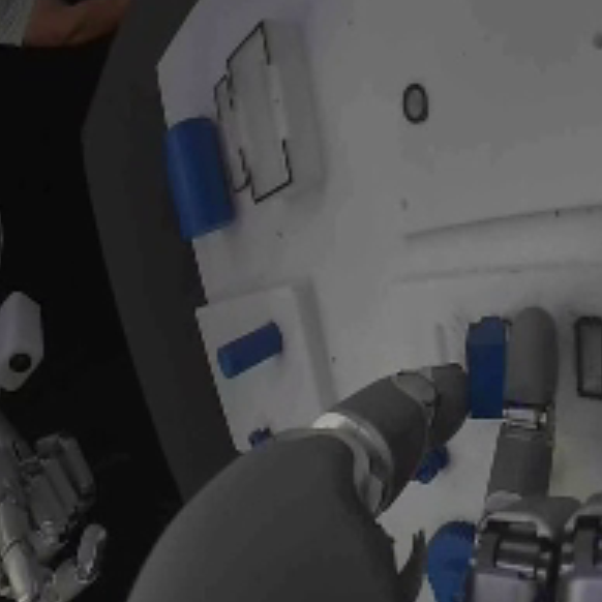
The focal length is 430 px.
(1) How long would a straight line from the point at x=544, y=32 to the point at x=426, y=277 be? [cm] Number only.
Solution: 8.7
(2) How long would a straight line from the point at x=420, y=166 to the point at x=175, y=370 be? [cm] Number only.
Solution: 34.6
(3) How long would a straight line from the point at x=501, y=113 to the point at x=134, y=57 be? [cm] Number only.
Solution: 34.8
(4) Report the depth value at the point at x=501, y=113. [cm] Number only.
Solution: 12.8
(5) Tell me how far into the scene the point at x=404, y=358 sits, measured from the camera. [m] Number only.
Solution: 0.185
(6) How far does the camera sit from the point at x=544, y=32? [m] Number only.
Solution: 0.112
